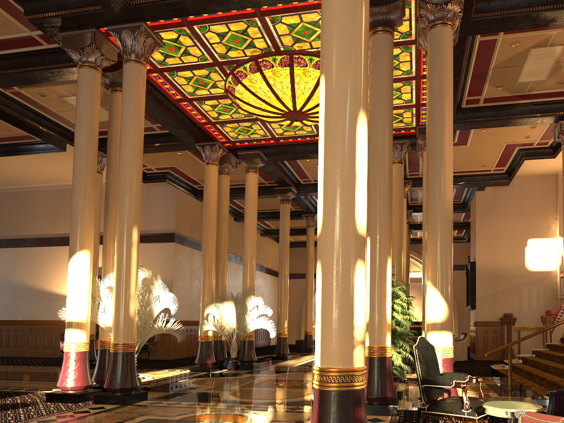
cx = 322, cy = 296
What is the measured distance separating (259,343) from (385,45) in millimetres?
19900

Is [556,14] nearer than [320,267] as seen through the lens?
No

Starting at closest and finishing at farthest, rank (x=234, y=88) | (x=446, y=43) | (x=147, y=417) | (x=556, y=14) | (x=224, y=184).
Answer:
(x=147, y=417), (x=446, y=43), (x=556, y=14), (x=234, y=88), (x=224, y=184)

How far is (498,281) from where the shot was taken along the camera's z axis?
16.5 m

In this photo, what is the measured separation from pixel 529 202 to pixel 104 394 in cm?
1466

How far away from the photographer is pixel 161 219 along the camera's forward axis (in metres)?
16.6

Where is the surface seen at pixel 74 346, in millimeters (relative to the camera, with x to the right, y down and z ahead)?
(-3819, 769, 7467)

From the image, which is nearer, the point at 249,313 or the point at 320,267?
the point at 320,267

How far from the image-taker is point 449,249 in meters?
6.46

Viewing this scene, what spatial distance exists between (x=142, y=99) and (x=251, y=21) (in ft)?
7.21

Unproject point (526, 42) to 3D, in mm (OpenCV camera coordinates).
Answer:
(3587, -4501, 8462)

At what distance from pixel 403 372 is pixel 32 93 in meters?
10.6

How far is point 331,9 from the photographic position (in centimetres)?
334

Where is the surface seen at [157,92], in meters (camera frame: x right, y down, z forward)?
(-3.53, -4.35, 10.21)

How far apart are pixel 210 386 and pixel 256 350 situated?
13.2 meters

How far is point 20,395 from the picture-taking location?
26.4 ft

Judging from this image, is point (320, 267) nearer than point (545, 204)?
Yes

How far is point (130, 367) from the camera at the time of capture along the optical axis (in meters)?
7.35

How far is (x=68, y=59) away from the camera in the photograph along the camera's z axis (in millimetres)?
8745

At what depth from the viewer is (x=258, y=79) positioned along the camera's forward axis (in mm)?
9160

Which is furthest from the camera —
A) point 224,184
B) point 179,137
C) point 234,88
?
point 224,184

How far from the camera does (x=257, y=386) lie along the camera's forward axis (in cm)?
925

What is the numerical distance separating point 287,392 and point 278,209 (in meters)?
13.5
